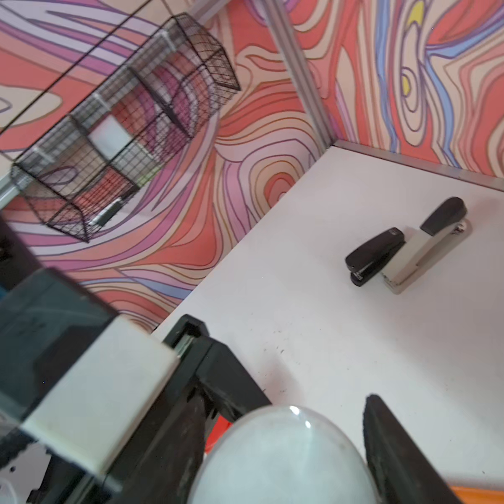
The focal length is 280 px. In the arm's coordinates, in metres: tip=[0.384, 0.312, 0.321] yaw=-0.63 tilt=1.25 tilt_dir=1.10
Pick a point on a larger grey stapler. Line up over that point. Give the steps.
Larger grey stapler: at (445, 228)
Going straight down, the gripper lands at: (289, 412)
Error right in the image ≈ 0.126 m
Error up in the image ≈ 0.272 m
Image right, in the arm's axes = (cos(yaw), sin(yaw)) = (cos(-0.63), sin(-0.63)) = (0.808, -0.589)
Image up, in the arm's axes = (-sin(yaw), cos(yaw)) = (0.589, 0.808)
Move = error right × image right + error up × image up = 0.126 × (0.808, -0.589) + 0.272 × (0.589, 0.808) = (0.262, 0.146) m
New position = tip + move = (0.384, 0.312) + (0.262, 0.146) = (0.646, 0.458) m
Distance to move = √(0.262² + 0.146²) = 0.300 m
Lined up before moving (within 0.02 m)? 0.300 ≥ 0.02, so no
